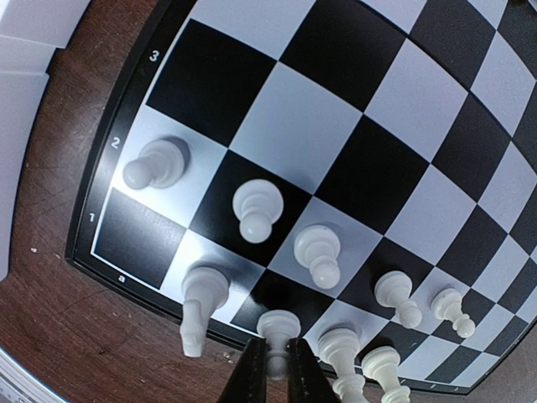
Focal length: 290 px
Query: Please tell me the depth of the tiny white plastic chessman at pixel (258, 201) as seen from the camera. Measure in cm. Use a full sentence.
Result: The z-distance from the camera to the tiny white plastic chessman at pixel (258, 201) is 8.5 cm.
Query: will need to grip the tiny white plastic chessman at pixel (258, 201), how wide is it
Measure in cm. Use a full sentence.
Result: The true width of the tiny white plastic chessman at pixel (258, 201) is 1.5 cm.
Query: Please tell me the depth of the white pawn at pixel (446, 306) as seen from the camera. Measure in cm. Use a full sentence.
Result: The camera is separated from the white pawn at pixel (446, 306) by 10.4 cm.
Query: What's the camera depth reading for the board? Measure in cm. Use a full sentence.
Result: The photo places the board at a depth of 8.6 cm.
